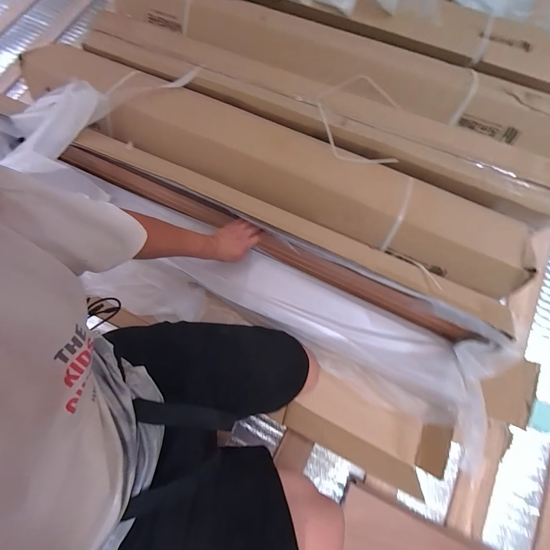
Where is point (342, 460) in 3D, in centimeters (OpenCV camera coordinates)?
(17.0, 47.3, 75.6)

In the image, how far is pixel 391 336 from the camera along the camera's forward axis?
747mm

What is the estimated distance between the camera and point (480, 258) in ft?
2.187

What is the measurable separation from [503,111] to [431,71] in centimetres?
23.3

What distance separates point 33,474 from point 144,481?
0.619 feet

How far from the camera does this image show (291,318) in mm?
752

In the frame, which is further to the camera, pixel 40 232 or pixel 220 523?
pixel 220 523

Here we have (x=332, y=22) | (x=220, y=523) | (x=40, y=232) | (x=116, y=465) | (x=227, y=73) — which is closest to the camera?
(x=40, y=232)

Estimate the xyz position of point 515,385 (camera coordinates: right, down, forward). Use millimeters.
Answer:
(568, 257, 705)

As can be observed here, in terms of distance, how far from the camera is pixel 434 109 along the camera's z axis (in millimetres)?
779

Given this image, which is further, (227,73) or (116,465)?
(227,73)

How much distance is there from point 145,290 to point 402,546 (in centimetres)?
83.6

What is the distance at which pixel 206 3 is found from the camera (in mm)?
809

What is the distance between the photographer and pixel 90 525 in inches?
13.35

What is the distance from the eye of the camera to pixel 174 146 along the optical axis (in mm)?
756

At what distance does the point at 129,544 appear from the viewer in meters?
0.411

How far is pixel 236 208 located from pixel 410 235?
0.434 meters

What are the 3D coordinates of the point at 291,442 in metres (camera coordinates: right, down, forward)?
(0.039, 0.426, 0.748)

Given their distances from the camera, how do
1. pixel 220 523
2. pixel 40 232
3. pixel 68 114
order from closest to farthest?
pixel 40 232 → pixel 220 523 → pixel 68 114

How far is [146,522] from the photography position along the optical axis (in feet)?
1.382

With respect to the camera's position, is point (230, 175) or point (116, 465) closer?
point (116, 465)

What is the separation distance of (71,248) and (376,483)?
2.727 feet

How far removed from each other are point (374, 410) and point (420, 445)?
13.5 centimetres
